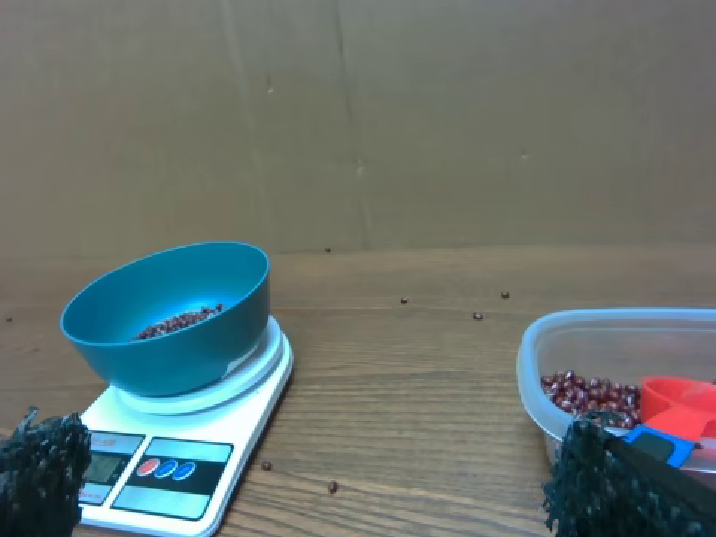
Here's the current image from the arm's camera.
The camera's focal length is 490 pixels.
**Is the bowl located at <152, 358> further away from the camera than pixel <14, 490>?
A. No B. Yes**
B.

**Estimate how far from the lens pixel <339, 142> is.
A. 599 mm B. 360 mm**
A.

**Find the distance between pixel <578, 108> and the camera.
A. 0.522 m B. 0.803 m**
A.

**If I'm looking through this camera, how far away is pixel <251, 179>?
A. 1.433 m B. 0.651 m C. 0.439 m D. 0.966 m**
B.

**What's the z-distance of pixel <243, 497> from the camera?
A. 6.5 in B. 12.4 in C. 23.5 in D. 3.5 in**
B.

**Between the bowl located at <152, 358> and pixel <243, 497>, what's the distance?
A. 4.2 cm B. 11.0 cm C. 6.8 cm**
B.

